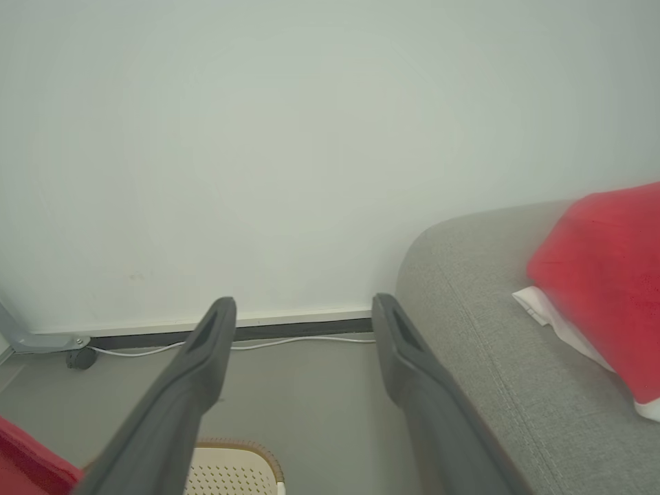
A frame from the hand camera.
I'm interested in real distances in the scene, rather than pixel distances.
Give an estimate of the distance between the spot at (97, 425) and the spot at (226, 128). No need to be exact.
0.68 m
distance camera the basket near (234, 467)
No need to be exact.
0.45 m
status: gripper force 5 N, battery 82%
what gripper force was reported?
5 N
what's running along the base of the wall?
A thin white cable
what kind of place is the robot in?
Indoors, grey floor beside a pale wall
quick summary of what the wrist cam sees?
The gripper's two grey fingers are open over a grey floor by a pale wall, with a rounded grey upholstered piece and red and white fabric on the right, part of a cream perforated item at the bottom, and something red in the lower left corner.
